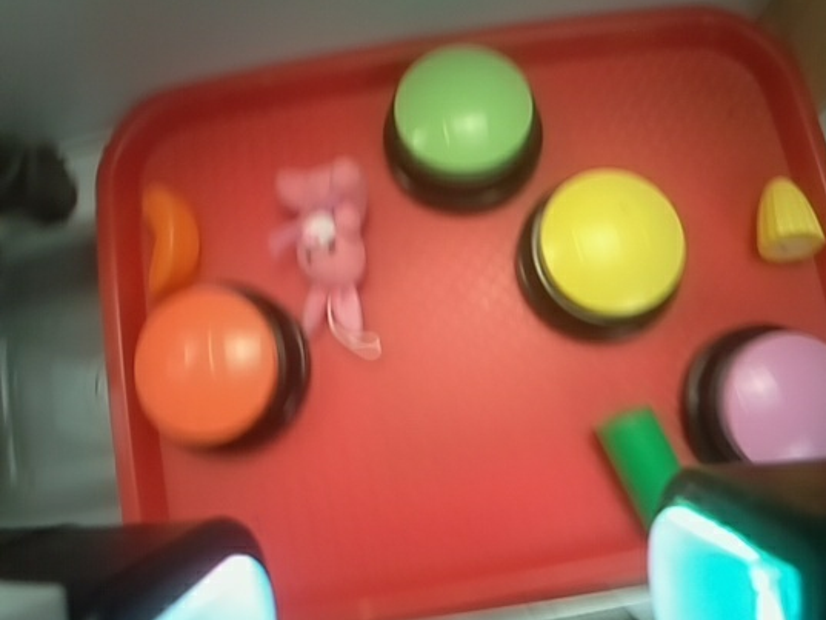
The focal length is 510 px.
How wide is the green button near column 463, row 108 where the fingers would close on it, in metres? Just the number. 0.069
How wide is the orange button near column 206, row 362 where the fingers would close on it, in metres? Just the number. 0.070
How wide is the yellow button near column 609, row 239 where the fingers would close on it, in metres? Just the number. 0.073
